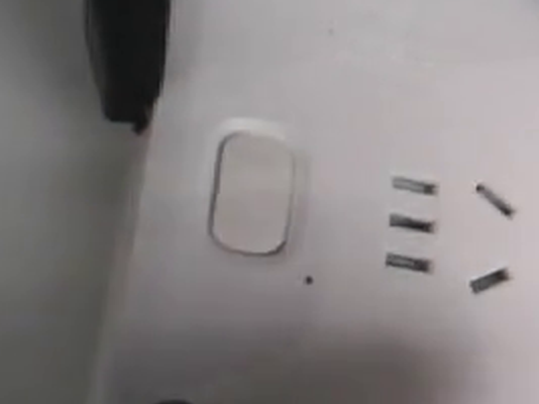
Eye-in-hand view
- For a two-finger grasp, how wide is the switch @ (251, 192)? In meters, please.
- Roughly 0.01m.
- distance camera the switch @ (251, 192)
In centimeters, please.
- Roughly 14cm.
